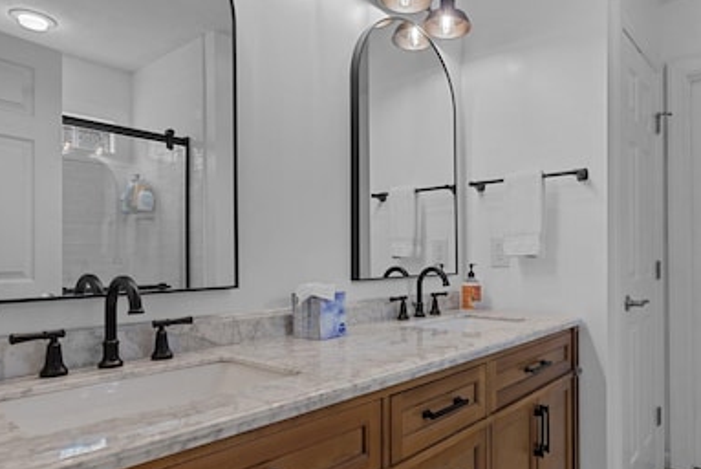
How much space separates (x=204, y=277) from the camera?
4.78 feet

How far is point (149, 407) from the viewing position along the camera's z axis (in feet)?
3.89

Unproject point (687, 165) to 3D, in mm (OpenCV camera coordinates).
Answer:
(1812, -368, 2558)

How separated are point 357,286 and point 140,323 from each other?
79 cm

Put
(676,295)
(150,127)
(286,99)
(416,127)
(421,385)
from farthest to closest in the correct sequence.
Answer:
(676,295) > (416,127) > (286,99) > (150,127) > (421,385)

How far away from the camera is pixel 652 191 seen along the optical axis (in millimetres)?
2459

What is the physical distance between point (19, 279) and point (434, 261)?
4.86ft

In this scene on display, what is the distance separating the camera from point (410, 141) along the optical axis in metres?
2.13

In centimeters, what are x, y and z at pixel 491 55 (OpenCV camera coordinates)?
(66, -82, 234)

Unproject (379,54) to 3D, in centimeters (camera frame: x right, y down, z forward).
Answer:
(13, -69, 202)

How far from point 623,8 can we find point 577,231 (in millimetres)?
974

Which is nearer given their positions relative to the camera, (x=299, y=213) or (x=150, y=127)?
(x=150, y=127)

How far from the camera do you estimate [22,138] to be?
1193 millimetres

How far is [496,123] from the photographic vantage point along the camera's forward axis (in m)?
2.30

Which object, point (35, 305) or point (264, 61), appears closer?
point (35, 305)

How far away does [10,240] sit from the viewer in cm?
116

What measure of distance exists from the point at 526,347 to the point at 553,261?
2.02 feet

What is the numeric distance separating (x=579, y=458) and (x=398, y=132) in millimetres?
1508

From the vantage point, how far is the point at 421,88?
2.21m

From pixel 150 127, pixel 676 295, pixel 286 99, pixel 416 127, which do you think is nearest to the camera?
pixel 150 127

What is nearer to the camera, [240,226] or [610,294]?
[240,226]

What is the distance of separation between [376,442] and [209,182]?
2.75ft

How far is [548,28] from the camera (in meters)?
2.12
